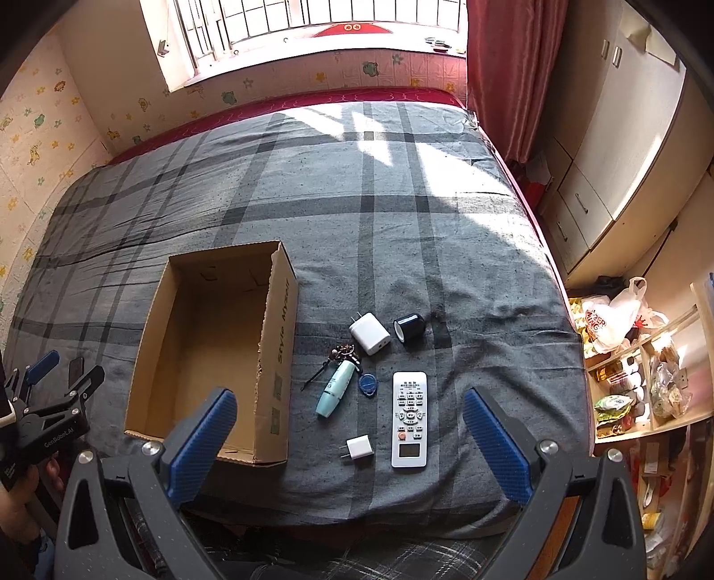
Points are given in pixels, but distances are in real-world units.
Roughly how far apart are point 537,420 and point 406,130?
79.7cm

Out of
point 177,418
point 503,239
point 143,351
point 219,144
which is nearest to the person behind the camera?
point 143,351

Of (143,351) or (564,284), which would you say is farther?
(564,284)

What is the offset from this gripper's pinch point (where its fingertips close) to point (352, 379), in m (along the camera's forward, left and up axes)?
(0.267, 0.001, -0.065)

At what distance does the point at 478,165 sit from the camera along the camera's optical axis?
58.9 centimetres

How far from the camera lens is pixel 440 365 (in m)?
0.386

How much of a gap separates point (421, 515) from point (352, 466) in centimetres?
12.7

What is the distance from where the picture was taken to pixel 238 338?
17.24 inches

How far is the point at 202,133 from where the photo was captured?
80.7cm

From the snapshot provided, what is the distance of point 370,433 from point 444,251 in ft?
1.120

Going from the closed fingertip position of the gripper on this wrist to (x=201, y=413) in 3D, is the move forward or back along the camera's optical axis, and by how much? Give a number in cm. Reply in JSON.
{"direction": "back", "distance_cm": 3.3}

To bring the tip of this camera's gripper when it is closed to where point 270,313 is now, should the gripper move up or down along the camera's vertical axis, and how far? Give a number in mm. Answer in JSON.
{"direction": "up", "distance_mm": 32}

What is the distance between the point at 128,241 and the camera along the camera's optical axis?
60.4 centimetres

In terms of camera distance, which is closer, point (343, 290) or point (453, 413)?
point (453, 413)

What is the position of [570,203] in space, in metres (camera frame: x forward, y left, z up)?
(0.883, -0.985, 0.483)

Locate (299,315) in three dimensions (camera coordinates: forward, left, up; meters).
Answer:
(0.450, 0.086, -0.008)

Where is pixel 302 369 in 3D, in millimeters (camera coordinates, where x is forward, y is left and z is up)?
(408, 75, -90)

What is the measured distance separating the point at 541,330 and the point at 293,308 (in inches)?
16.28

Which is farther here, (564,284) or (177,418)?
(564,284)

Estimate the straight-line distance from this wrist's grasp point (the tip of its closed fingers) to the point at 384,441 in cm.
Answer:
26.7

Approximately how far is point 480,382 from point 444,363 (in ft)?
0.208

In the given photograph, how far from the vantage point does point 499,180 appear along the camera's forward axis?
22.07 inches

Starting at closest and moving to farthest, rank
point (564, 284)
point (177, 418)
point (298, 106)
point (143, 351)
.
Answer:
point (143, 351) < point (177, 418) < point (298, 106) < point (564, 284)

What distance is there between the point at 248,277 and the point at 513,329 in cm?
45.5

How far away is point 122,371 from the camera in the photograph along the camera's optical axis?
1.378 feet

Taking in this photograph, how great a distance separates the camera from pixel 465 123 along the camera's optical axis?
26.79 inches

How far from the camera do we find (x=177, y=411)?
38.1 centimetres
